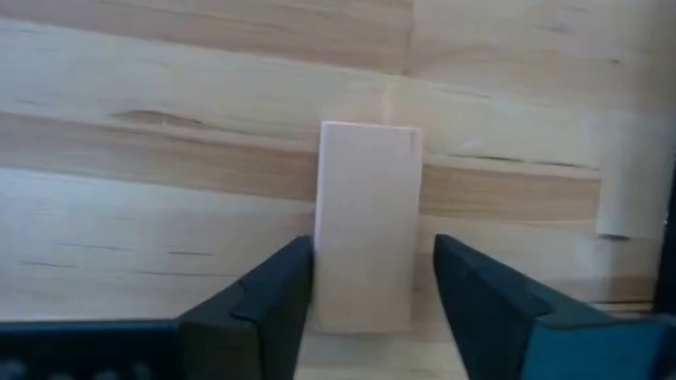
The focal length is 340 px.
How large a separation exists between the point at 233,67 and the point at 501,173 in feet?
0.340

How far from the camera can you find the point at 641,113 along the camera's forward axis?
13.2 centimetres

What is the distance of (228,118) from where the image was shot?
117mm

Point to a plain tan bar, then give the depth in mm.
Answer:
[369,201], 104 mm

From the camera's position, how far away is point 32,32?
0.109 meters

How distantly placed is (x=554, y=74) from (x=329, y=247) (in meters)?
0.106

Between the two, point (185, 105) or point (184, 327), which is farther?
point (185, 105)

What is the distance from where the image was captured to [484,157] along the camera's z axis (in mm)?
127

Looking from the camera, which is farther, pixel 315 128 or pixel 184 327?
pixel 315 128

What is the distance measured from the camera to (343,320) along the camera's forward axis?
10.4 centimetres

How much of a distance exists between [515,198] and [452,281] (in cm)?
5.7

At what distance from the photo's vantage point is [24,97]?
4.34 inches

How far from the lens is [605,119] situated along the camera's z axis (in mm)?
131

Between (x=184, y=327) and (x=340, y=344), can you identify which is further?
(x=340, y=344)

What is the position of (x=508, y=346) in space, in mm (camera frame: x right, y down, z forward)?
(32, 31, 67)

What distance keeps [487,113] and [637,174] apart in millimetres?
66

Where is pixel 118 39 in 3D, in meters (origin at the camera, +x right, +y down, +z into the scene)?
(-0.075, -0.050, 0.112)

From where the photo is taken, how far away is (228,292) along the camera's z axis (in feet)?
0.225
